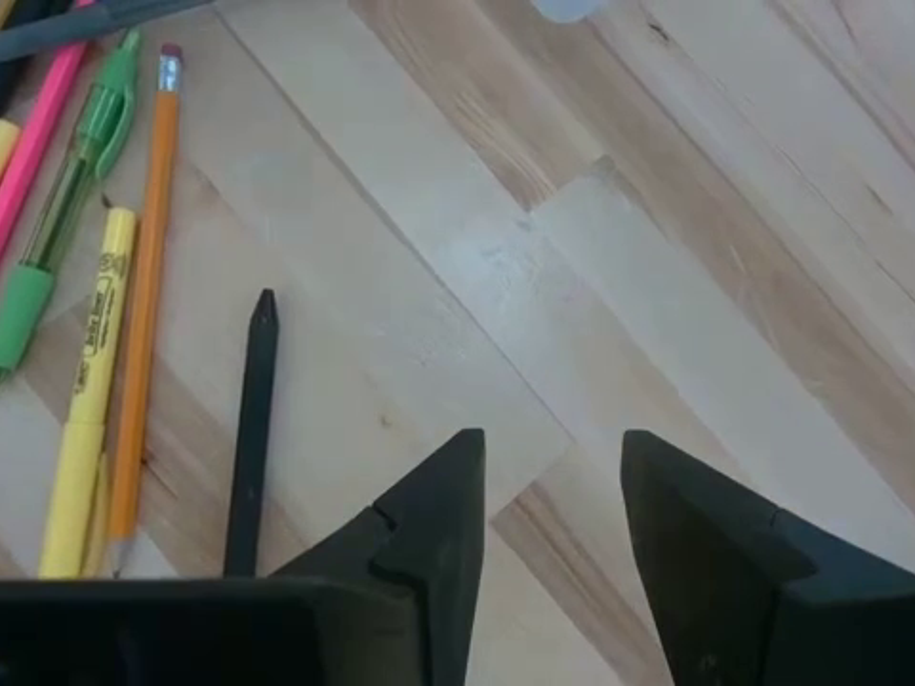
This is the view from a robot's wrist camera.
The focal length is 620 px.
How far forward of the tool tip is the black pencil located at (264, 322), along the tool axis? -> 0.114m
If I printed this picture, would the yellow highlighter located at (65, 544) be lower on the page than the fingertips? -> yes
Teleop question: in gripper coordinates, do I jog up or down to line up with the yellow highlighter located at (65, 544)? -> down
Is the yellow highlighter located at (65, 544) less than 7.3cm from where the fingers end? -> no
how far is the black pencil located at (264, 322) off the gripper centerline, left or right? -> 0.094m left
